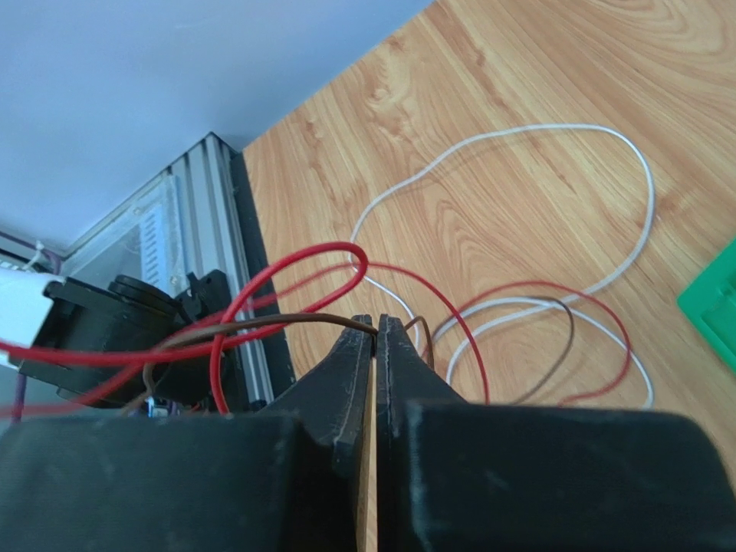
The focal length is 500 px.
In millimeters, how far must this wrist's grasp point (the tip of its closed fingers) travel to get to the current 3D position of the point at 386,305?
232

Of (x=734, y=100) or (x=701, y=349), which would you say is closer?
(x=701, y=349)

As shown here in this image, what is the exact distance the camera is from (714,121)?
0.305 m

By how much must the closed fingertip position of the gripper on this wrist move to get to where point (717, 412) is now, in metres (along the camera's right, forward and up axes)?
(0.178, 0.099, -0.053)

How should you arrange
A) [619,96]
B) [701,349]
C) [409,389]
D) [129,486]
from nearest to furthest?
1. [129,486]
2. [409,389]
3. [701,349]
4. [619,96]

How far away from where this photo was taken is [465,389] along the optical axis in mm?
322

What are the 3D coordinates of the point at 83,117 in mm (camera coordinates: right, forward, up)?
(-317, 549, 177)

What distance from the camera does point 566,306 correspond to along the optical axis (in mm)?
310

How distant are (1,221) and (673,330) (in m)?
0.728

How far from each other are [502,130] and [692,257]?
0.169 meters

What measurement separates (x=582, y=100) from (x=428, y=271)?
169 millimetres

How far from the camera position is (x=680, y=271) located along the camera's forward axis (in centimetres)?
28.3

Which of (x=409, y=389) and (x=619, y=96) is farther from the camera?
(x=619, y=96)

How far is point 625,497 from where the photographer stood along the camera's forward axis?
0.100 feet

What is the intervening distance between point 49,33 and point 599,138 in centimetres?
50.7

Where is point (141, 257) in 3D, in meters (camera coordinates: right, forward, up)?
(-0.266, 0.582, 0.021)

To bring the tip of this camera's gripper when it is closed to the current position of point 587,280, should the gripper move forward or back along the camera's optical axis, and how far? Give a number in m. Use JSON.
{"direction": "forward", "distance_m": 0.159}

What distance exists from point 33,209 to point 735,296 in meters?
0.718

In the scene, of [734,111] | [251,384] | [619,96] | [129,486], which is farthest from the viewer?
[251,384]

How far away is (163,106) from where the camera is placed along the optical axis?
0.566m

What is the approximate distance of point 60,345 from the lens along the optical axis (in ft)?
1.056

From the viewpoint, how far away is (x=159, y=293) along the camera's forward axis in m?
0.361

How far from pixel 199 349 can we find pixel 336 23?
14.94 inches

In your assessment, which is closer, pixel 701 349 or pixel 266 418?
pixel 266 418

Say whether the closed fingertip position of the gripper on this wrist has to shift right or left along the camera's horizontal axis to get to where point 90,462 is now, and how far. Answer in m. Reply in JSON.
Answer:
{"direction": "left", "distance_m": 0.019}

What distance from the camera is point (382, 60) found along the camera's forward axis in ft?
1.630

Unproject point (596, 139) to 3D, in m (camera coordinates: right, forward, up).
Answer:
(0.160, 0.342, 0.096)
